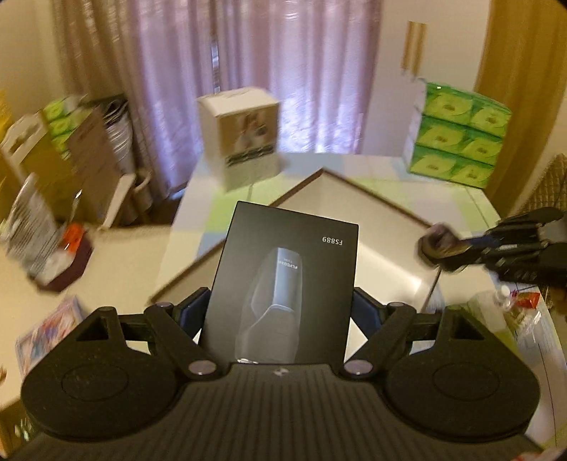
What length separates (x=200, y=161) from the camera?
634 mm

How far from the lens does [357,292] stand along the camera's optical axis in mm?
137

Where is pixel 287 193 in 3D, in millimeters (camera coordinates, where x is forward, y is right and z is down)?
(394, 6, -55)

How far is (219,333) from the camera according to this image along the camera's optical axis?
0.413 ft

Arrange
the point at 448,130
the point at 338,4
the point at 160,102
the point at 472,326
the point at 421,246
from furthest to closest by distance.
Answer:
the point at 160,102, the point at 338,4, the point at 448,130, the point at 421,246, the point at 472,326

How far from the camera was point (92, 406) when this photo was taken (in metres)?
0.037

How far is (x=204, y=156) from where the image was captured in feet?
2.119

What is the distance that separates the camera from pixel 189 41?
3.298 ft

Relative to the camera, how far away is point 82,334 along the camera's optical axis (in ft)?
0.219

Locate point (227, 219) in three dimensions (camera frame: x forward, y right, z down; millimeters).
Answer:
(512, -110, -22)

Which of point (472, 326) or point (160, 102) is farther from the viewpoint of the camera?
point (160, 102)

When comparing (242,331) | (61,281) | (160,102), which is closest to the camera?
(242,331)

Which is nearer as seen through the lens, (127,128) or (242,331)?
(242,331)

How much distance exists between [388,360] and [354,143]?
61.84 inches

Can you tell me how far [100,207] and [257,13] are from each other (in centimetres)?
113.7

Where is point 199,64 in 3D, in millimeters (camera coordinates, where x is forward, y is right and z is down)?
(1104, -424, -834)

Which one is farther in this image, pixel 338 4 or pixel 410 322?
pixel 338 4

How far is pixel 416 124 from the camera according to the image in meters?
0.575

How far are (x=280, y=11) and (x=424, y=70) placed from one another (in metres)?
0.740

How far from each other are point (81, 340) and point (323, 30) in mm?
1430

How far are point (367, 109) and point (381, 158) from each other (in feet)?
2.691

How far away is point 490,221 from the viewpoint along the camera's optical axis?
0.534m

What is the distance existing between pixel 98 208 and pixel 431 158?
1.153 meters
